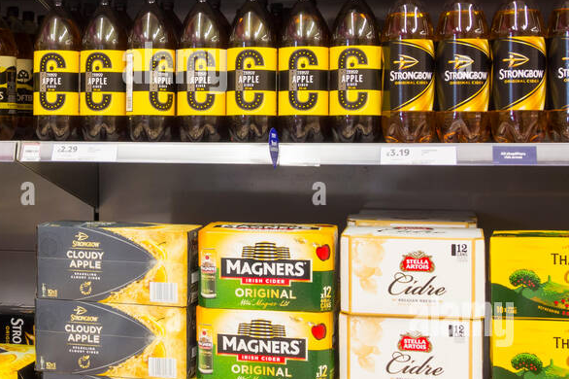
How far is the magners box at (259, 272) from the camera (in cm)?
187.4
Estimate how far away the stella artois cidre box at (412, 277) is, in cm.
178.1
